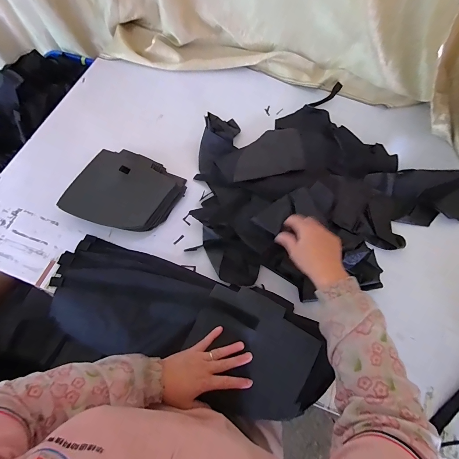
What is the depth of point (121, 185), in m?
0.615
